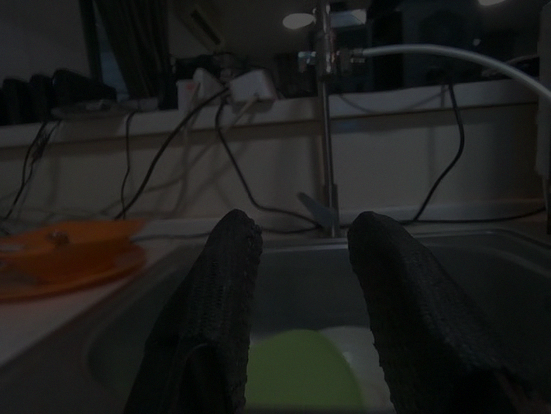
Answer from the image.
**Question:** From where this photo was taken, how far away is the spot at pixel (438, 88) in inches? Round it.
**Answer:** 22 in

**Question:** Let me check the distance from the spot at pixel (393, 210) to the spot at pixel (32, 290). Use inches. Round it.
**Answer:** 22 in

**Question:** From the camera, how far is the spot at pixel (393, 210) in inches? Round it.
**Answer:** 25 in

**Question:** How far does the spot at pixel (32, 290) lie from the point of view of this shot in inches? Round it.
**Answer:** 17 in

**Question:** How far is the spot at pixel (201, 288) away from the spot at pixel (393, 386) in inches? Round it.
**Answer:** 2 in

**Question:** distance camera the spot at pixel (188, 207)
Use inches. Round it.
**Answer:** 27 in

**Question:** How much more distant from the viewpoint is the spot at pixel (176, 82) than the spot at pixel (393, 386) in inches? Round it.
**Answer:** 24 in

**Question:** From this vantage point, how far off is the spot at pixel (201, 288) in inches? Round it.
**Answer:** 3 in

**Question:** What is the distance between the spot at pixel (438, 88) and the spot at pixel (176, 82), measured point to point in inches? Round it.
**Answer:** 19 in

